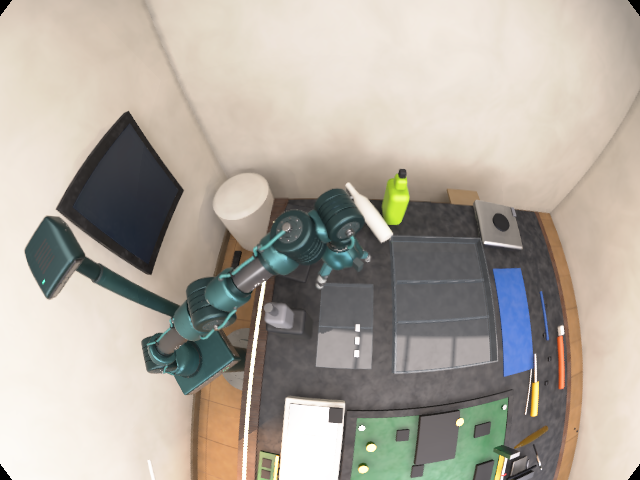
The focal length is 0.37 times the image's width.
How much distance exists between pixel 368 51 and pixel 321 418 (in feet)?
5.536

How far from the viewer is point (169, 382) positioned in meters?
1.102

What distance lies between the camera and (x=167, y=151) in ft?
3.789

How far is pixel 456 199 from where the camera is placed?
165.0 cm

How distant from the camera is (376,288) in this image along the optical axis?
0.956 meters

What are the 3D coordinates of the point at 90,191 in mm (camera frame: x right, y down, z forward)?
(-874, -185, 578)

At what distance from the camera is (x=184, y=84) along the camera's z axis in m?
1.122

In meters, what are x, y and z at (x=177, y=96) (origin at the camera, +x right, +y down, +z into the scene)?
(-0.923, -0.929, 1.129)

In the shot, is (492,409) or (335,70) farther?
(335,70)

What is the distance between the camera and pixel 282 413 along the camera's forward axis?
73.7cm

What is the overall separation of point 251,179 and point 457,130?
1520mm

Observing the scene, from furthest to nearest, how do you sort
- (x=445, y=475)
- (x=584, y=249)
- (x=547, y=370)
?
1. (x=584, y=249)
2. (x=547, y=370)
3. (x=445, y=475)

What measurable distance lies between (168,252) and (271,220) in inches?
28.30

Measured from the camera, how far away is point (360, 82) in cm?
113.9

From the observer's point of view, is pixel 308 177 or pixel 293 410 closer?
pixel 293 410

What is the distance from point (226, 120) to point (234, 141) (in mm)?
199

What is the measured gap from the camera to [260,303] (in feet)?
3.115

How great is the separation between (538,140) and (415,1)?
139.9 centimetres

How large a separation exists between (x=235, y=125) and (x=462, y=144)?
1647 mm

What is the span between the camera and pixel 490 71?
34.23 inches

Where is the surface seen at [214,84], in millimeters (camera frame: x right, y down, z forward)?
(-665, -980, 1154)

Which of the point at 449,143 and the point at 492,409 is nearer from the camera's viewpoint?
the point at 492,409

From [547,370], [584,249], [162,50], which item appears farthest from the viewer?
[584,249]
